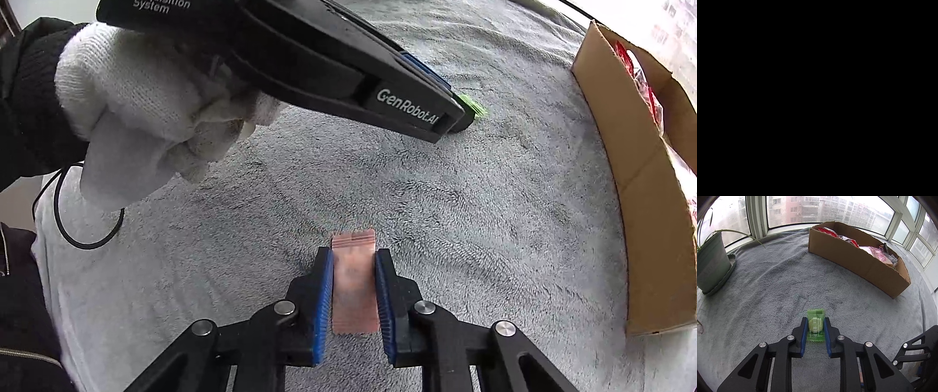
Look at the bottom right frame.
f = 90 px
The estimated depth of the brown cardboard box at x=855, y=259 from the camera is 16cm.
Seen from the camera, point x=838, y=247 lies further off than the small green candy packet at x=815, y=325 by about 5cm.
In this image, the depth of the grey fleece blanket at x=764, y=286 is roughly 15cm.
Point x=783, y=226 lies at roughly 26cm from the camera.
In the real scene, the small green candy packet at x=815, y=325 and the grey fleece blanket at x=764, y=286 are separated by 11cm, point to point.
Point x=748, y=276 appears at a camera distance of 15cm.
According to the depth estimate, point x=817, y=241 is 17cm from the camera.
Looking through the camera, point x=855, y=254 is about 15cm away.
